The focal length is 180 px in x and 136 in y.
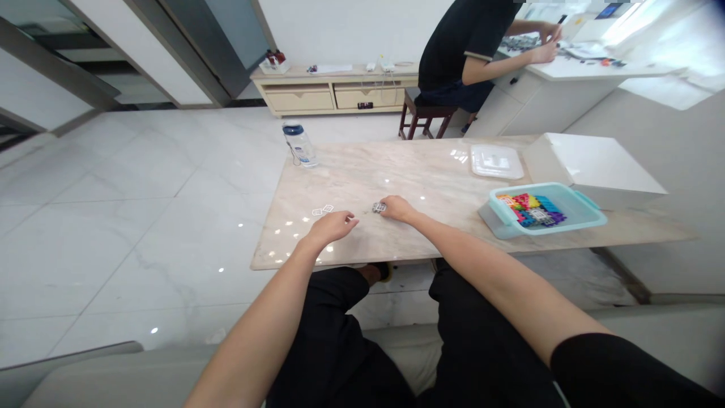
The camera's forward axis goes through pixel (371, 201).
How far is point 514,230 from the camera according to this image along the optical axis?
1.493 ft

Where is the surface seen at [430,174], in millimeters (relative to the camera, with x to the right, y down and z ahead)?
(235, -142, 719)

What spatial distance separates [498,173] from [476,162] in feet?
0.328

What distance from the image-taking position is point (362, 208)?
0.610 m

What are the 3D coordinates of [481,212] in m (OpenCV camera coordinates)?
(0.359, 0.051, 0.587)

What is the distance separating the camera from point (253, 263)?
0.496 metres

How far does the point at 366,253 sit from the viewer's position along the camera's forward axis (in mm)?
512

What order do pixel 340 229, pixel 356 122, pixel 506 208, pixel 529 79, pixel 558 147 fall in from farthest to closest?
pixel 356 122 → pixel 529 79 → pixel 558 147 → pixel 506 208 → pixel 340 229

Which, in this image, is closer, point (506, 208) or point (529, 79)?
point (506, 208)

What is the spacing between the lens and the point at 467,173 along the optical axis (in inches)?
28.34

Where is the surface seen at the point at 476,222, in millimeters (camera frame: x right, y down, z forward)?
(340, 91, 580)

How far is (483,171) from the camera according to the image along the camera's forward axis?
2.323ft

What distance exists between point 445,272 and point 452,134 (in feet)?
5.448

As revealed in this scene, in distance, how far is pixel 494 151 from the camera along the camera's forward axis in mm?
796

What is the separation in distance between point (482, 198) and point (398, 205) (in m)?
0.356

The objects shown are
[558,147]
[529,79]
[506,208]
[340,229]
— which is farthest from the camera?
[529,79]

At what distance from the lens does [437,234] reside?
0.352 m

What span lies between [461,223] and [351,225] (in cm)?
36.7

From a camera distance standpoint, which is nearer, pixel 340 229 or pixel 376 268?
pixel 340 229

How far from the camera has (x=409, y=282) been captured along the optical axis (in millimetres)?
869

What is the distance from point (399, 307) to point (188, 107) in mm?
2898

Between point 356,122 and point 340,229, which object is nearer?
point 340,229

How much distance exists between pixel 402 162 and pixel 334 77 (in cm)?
137.4
